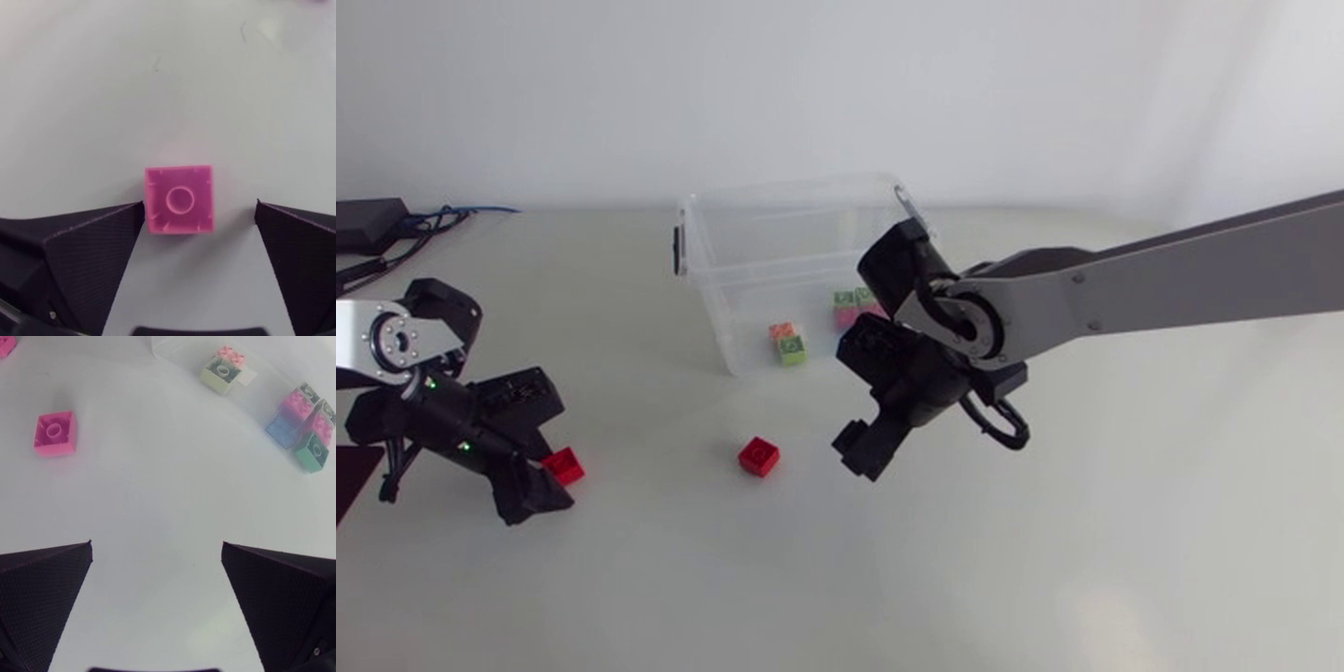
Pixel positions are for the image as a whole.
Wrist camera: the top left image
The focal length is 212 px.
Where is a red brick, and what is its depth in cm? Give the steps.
Position in the image: (180, 198)
Endpoints: (144, 201), (213, 199)
Apparent size = √((213 - 144)² + (201 - 199)²) = 69 px
Physical size ≈ 3.2 cm
Depth = focal length × physical size / apparent size = 212 × 3.2 / 69 = 9.8 cm
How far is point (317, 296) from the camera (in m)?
0.049
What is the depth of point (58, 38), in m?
0.135
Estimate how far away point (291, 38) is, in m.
0.125
